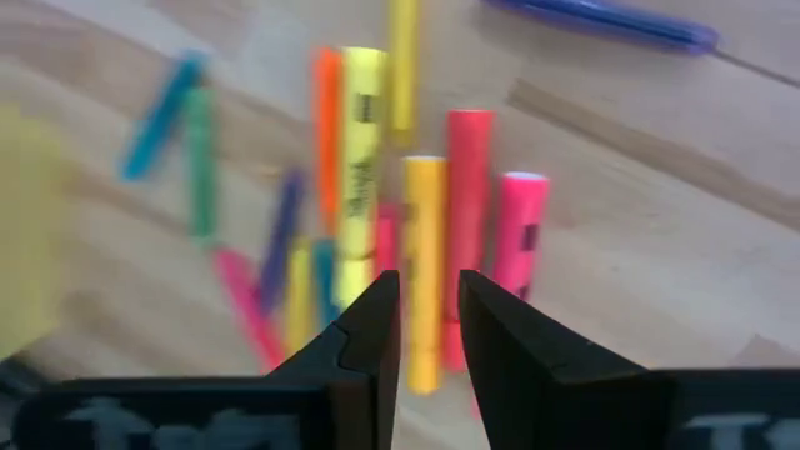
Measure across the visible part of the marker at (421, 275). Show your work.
True size ≈ 1.6 cm
Opposite edges: (408, 275), (443, 275)
Apparent size = 443 − 408 = 35 px
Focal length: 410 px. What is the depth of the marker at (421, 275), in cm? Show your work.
Depth = focal length × true size / apparent size = 410 × 1.6 / 35 = 18.7 cm
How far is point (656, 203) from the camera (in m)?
0.165
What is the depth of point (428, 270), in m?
0.186
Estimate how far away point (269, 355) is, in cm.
23.9
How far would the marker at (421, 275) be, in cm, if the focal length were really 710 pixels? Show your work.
Depth = focal length × true size / apparent size = 710 × 1.6 / 35 = 32.5 cm
